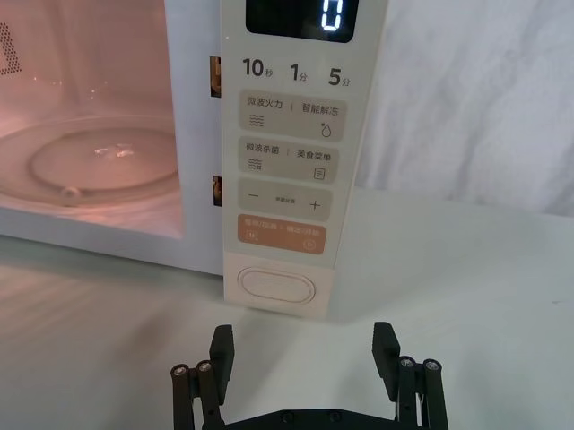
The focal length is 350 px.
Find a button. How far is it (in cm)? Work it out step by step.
Location: (275, 288)
Endpoints: (238, 279), (315, 292)
Size in the image = sqrt((315 - 238)^2 + (292 - 279)^2) = 78 px
Real size: about 5.8 cm
Distance from the camera = focal length * real size / size in the image = 350 * 5.8 / 78 = 26.0 cm
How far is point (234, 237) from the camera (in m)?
0.24
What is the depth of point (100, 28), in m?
0.50
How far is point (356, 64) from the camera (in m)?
0.17
